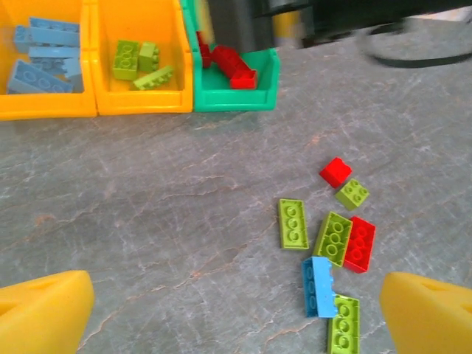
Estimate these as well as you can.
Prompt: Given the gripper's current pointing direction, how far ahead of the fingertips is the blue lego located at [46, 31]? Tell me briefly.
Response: 14.0 in ahead.

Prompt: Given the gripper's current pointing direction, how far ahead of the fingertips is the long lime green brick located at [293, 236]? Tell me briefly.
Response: 8.9 in ahead.

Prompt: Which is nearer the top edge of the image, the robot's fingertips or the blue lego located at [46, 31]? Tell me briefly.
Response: The blue lego located at [46, 31] is nearer the top of the image than the robot's fingertips.

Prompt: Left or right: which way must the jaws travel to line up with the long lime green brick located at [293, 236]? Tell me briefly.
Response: Right!

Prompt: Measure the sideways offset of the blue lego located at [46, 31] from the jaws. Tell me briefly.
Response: Around 10.0 in to the left.

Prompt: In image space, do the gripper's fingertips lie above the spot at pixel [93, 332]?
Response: Yes.

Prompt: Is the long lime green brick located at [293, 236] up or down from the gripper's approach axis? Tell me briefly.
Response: It's down in the gripper's frame.

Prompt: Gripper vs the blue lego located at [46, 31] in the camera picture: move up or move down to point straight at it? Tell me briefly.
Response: Up, in the image.

